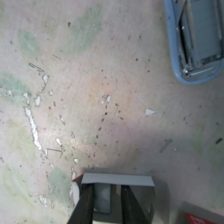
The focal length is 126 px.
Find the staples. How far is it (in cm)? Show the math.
Location: (101, 200)
Edge pixels: (102, 213), (103, 183)
Apparent span = sqrt((103 - 102)**2 + (213 - 183)**2) = 30 px
Real span ~ 2.1 cm
Depth = focal length * real span / apparent span = 126 * 2.1 / 30 = 8.8 cm
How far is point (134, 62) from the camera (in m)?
0.08
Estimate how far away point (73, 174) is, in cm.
10.1
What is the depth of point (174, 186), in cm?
9.4
